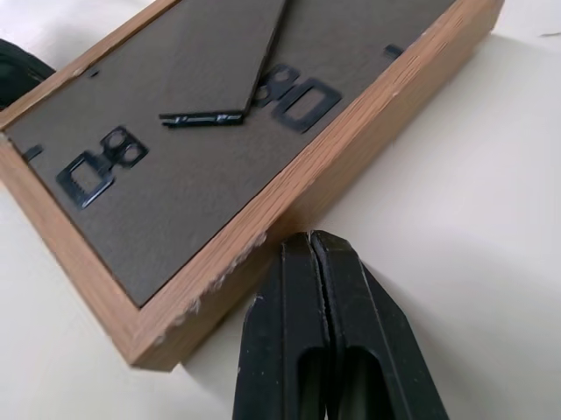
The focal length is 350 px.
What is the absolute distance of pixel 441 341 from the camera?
0.093 metres

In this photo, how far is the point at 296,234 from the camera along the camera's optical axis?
9.5 centimetres

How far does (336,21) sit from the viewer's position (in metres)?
0.128

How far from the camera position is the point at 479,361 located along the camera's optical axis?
0.089 m

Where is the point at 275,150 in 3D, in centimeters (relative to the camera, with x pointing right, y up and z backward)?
(0.0, 1.7, -10.1)

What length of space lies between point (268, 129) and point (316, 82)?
2.4 cm

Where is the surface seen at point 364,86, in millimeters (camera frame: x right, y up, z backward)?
(27, 39, -108)

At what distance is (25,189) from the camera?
11.8 centimetres

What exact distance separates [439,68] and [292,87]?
5.0cm

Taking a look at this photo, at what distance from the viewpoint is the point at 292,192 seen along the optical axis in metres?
0.091

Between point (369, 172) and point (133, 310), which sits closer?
point (133, 310)

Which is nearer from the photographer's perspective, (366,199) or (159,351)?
(159,351)

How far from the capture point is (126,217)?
10.0 centimetres

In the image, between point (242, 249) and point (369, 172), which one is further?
point (369, 172)

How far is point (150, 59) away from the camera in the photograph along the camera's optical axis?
142 millimetres

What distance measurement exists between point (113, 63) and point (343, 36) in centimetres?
9.7

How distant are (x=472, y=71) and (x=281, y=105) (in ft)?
0.273

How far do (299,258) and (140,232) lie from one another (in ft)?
0.152

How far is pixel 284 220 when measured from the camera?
92 mm

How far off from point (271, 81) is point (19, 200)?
9.4cm

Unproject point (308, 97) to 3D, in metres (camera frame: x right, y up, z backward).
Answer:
(0.010, 0.035, -0.109)
